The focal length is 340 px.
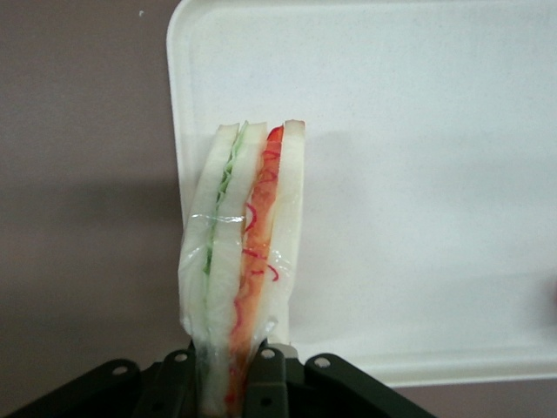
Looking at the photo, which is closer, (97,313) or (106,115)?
(106,115)

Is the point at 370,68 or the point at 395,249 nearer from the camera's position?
the point at 370,68

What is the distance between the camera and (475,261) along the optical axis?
0.791 ft

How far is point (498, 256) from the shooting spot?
0.790ft

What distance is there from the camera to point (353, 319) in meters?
0.248

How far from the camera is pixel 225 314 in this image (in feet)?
0.392

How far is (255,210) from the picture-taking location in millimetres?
138

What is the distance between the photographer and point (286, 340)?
0.128m

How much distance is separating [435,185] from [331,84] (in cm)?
9.8

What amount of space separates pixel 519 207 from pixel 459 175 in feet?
0.164

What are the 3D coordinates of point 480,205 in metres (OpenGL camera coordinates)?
(0.139, 0.005, -0.233)

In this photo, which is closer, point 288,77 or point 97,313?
point 288,77

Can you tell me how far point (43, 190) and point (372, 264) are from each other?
230mm

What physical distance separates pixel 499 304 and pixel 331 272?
0.130 meters

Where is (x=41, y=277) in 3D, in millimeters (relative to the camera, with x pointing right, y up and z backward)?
(-169, -45, -236)

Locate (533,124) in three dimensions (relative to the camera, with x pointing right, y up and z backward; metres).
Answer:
(0.168, 0.059, -0.223)

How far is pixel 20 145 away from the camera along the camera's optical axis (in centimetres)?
21.8

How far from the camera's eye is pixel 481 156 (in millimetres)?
226

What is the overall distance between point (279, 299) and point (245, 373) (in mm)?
28

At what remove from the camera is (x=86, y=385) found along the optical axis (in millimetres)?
99
